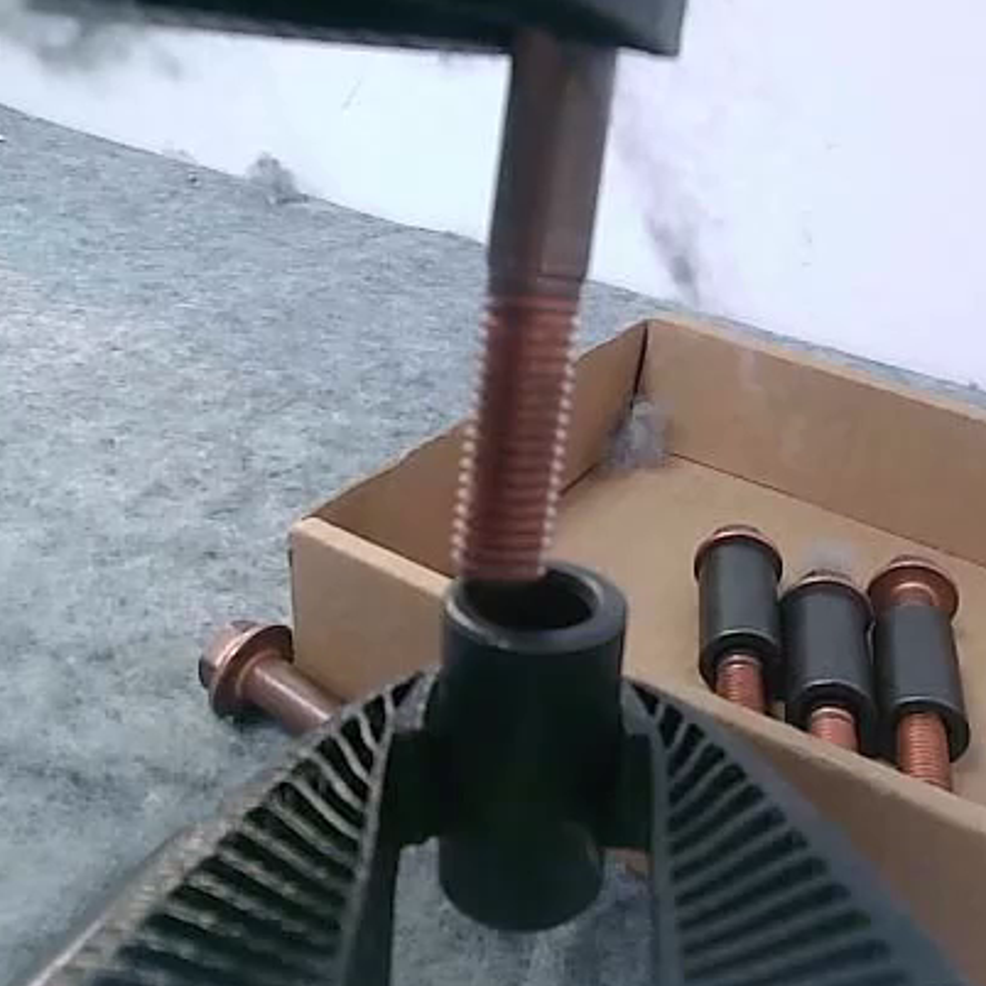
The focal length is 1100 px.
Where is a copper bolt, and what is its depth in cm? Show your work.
Location: (246, 663)
Endpoints: (218, 713), (290, 663)
Size in the image = √((290 − 218)² + (713 − 663)²) = 88 px
Physical size ≈ 1.6 cm
Distance = focal length × physical size / size in the image = 1100 × 1.6 / 88 = 20.0 cm
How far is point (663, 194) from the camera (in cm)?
47.0
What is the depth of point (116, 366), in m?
0.34
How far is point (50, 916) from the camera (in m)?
0.17
